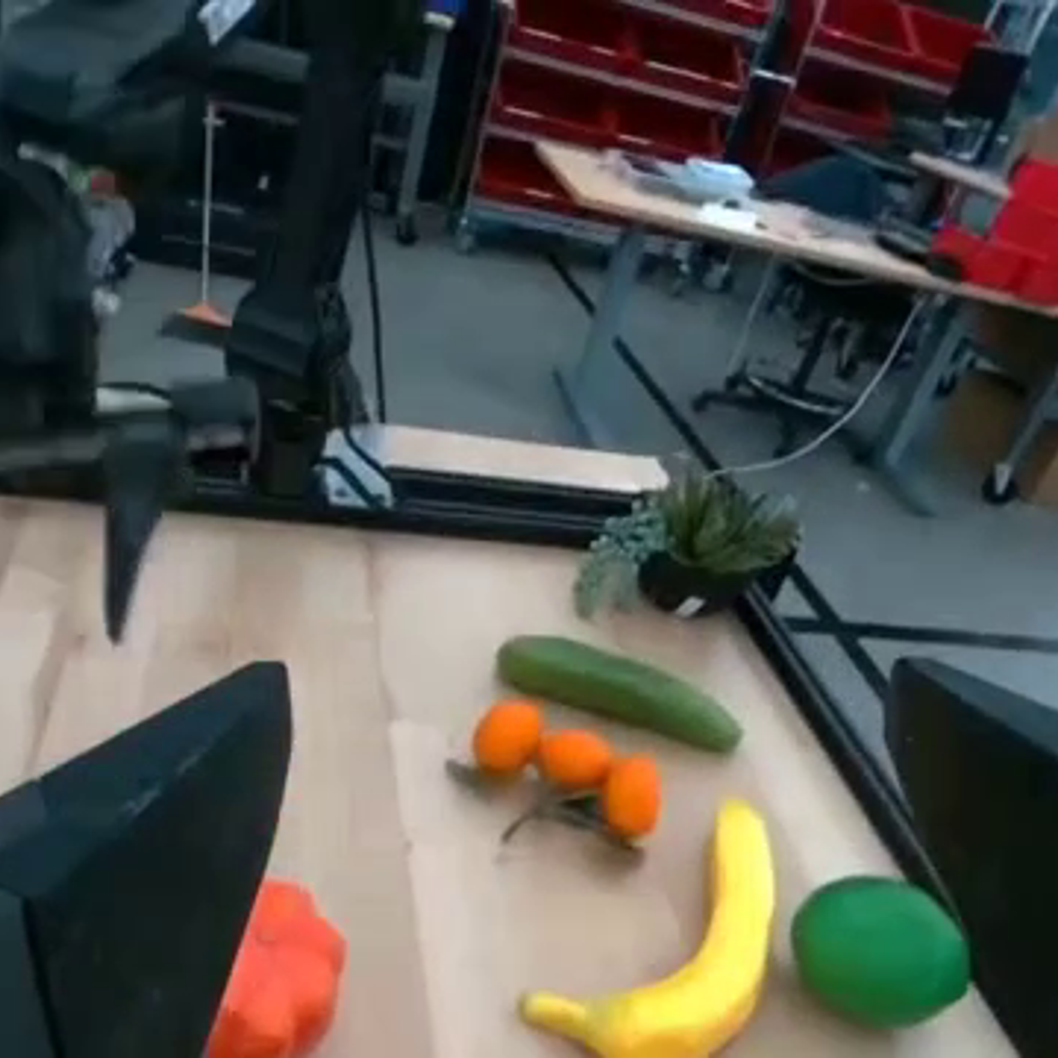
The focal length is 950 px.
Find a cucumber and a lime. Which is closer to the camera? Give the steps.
Cucumber: at (553, 665), depth ≈ 60.7 cm
Lime: at (880, 944), depth ≈ 44.4 cm
Comparison: 44.4 < 60.7
Answer: lime
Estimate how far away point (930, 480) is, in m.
3.404
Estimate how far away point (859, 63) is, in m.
4.389
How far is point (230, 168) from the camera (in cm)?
365.6
